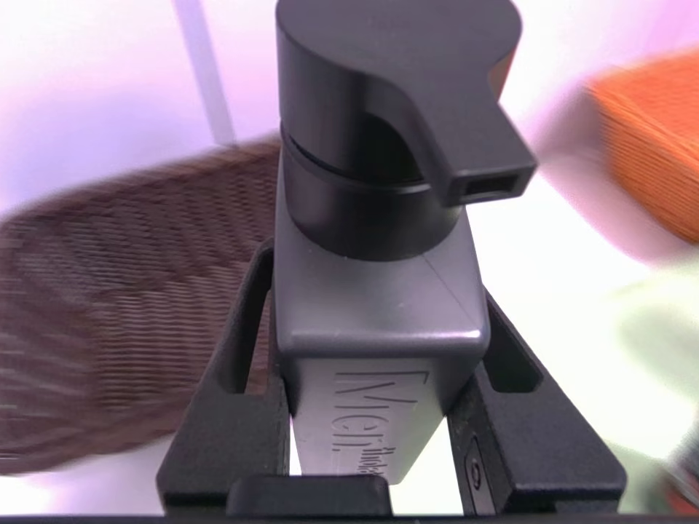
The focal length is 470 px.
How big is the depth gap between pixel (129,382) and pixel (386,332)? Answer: approx. 23.4 cm
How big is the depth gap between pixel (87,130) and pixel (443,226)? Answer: approx. 19.8 cm
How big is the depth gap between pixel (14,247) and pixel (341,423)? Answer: approx. 17.1 cm
